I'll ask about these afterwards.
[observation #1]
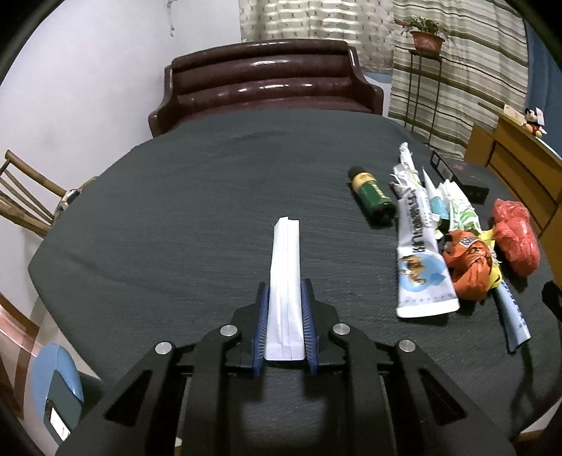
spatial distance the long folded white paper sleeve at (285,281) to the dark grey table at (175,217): 14 centimeters
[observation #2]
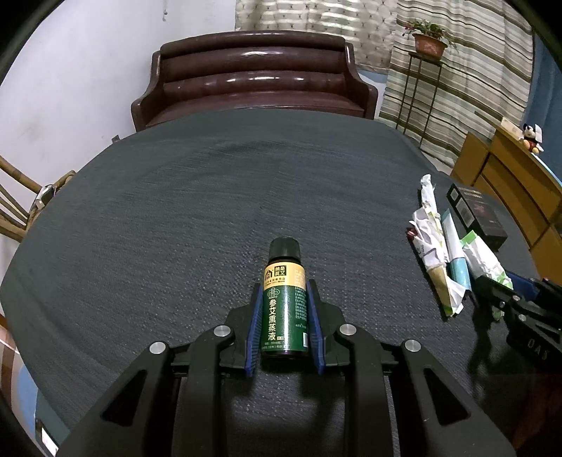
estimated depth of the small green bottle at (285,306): 10 centimeters
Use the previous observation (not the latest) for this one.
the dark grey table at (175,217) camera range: 19 centimeters
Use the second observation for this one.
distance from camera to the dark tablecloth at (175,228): 16 centimeters
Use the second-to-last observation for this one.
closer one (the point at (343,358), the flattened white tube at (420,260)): the point at (343,358)
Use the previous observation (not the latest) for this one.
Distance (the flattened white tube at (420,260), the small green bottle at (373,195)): 7 centimeters
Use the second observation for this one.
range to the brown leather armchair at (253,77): 144 centimeters
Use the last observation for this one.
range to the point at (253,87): 147 centimeters
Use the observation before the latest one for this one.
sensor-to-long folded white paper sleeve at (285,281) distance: 11 centimeters
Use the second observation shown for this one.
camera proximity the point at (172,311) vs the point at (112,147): the point at (172,311)
